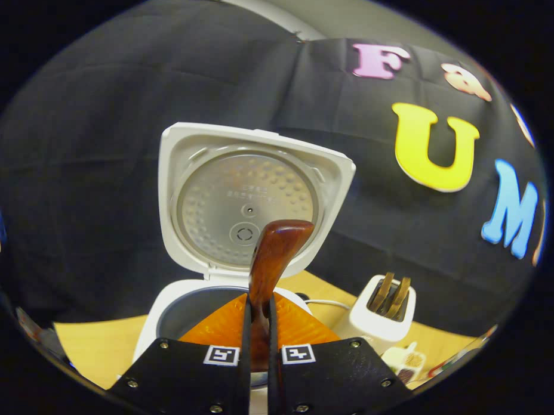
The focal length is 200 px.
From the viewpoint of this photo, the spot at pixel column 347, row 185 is 24 cm away.
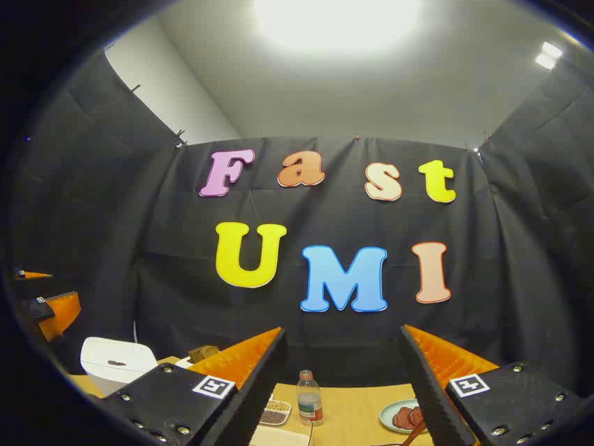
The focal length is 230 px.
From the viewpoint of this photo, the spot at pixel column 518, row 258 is 60 cm away.
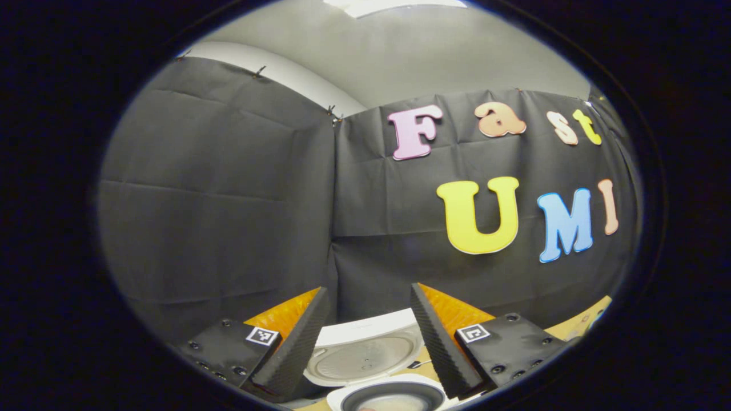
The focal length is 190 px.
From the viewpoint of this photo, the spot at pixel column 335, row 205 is 100 cm away.
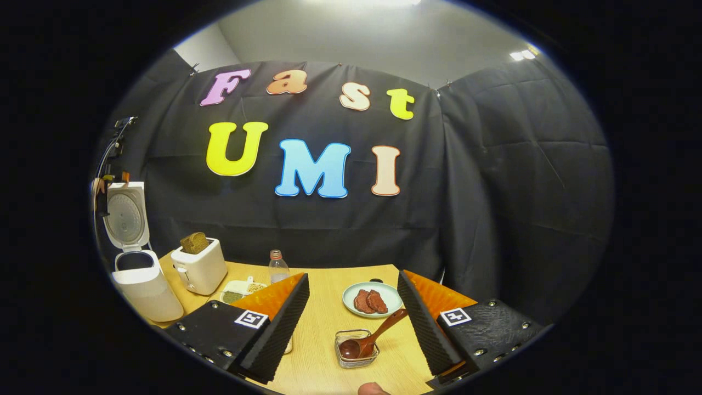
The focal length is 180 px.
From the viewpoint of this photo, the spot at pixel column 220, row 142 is 65 cm away.
